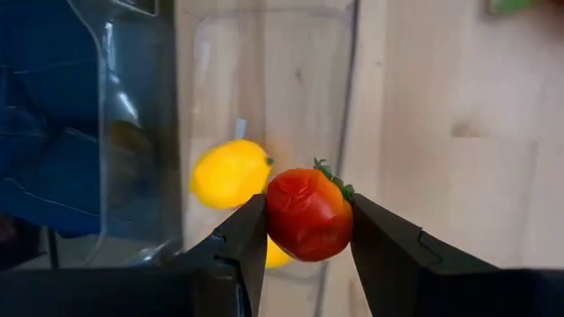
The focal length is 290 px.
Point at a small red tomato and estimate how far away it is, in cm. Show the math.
Location: (307, 214)
Endpoints: (309, 169), (311, 262)
Span in the image = √((311 − 309)² + (262 − 169)²) = 93 px
True span ≈ 3.0 cm
Distance from the camera = focal length × true span ÷ span in the image = 290 × 3.0 ÷ 93 = 9.4 cm
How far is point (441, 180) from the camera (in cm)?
20.4
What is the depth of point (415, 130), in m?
0.206
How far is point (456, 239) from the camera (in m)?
0.206
